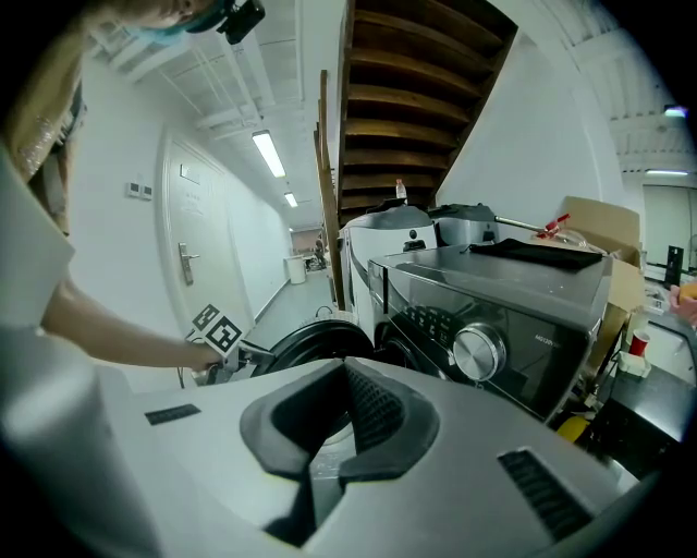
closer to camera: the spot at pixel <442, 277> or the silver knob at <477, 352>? The silver knob at <477, 352>.
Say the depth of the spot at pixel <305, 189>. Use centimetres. 396.0 centimetres.
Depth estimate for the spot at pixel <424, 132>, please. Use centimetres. 112.2 centimetres.
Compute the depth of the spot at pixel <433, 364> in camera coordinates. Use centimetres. 23.7 centimetres.
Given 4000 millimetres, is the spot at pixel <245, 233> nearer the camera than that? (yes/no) Yes.
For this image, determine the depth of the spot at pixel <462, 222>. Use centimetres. 103.4 centimetres.
